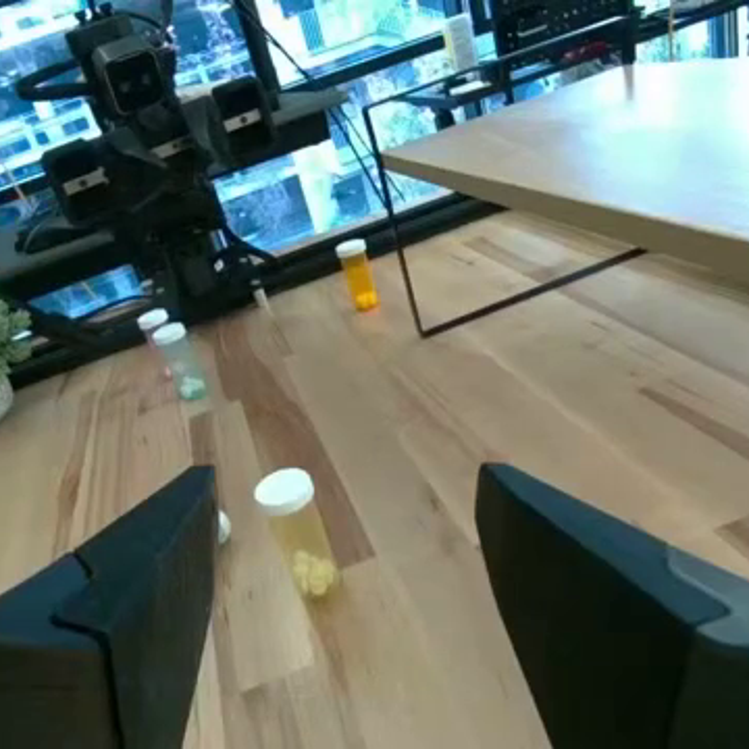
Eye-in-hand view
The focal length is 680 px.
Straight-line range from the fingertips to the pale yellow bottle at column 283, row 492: 198mm.
